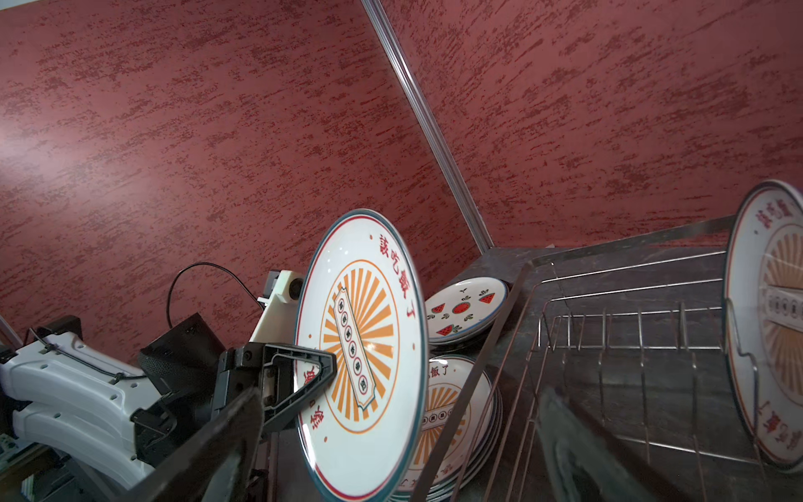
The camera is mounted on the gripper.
Q: How distant is the plate at (361,304) from the gripper fingertips? Reply in plain English.
A: 11.9 cm in a straight line.
Q: The dish rack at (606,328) is on the left or the right of the end effector? Reply in plain English.
A: Right, judging by the image.
Q: How far away along the pointing direction is the dish rack from the gripper fingertips? Reply in plain English.
A: 23.5 cm.
